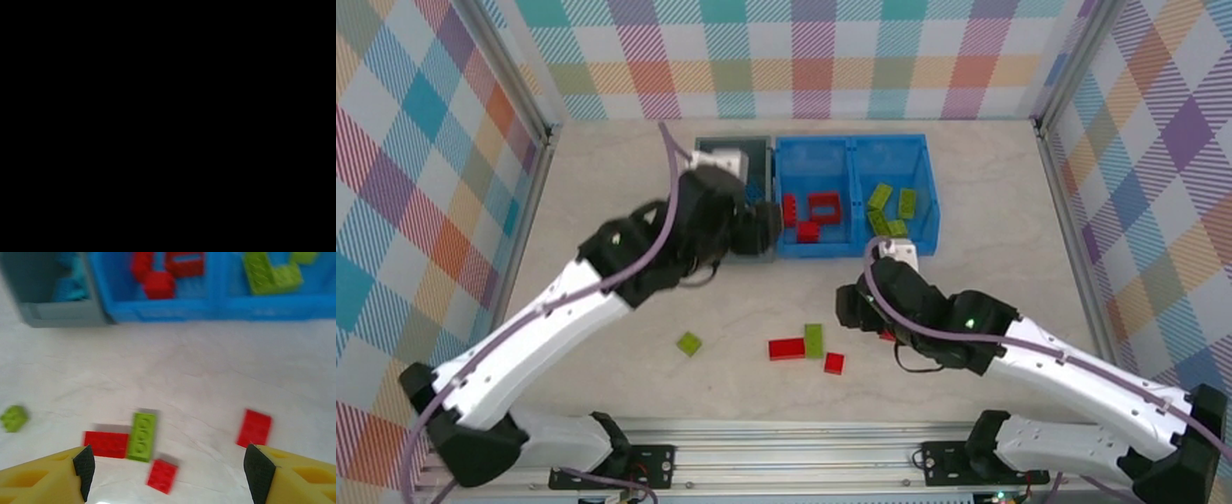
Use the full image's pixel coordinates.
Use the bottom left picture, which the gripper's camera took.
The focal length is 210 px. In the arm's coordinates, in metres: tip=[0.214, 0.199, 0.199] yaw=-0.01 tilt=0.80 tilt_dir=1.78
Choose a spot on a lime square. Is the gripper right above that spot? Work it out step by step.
Lime square: at (13, 417)
Going straight down, the gripper lands at: (200, 450)
Error right in the image ≈ -0.294 m
Error up in the image ≈ 0.049 m
Image right, in the arm's axes = (cos(yaw), sin(yaw)) = (cos(-0.01), sin(-0.01)) = (1.000, -0.010)
Image up, in the arm's axes = (-sin(yaw), cos(yaw)) = (0.010, 1.000)
Move = error right * image right + error up * image up = -0.294 * (1.000, -0.010) + 0.049 * (0.010, 1.000) = (-0.294, 0.052) m
Target = tip + move = (0.214, 0.199) + (-0.294, 0.052) = (-0.080, 0.251) m
Length of the move = sqrt((-0.294)^2 + 0.052^2) = 0.299 m
Lined up (within 0.02 m)? 0.299 >= 0.02, so no
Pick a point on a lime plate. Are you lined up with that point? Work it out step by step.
Lime plate: at (142, 435)
Going straight down, the gripper lands at: (200, 450)
Error right in the image ≈ -0.076 m
Error up in the image ≈ 0.018 m
Image right, in the arm's axes = (cos(yaw), sin(yaw)) = (cos(-0.01), sin(-0.01)) = (1.000, -0.010)
Image up, in the arm's axes = (-sin(yaw), cos(yaw)) = (0.010, 1.000)
Move = error right * image right + error up * image up = -0.076 * (1.000, -0.010) + 0.018 * (0.010, 1.000) = (-0.076, 0.019) m
Target = tip + move = (0.214, 0.199) + (-0.076, 0.019) = (0.138, 0.218) m
Length of the move = sqrt((-0.076)^2 + 0.019^2) = 0.078 m
Lined up (within 0.02 m)? 0.078 >= 0.02, so no
